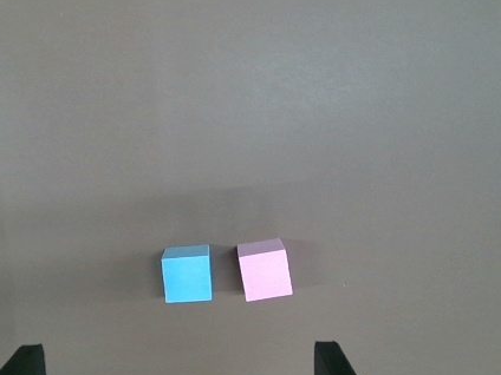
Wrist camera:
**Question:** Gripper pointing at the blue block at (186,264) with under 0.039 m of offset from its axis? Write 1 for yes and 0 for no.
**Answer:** 0

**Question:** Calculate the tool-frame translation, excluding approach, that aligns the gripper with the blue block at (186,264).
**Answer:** 0.017 m left, then 0.092 m down

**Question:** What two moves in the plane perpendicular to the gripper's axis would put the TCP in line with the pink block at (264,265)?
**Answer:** 0.082 m right, then 0.092 m down

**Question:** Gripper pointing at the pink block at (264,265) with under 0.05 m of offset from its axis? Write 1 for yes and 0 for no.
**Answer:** 0

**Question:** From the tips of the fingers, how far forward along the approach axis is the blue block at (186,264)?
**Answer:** around 0.416 m

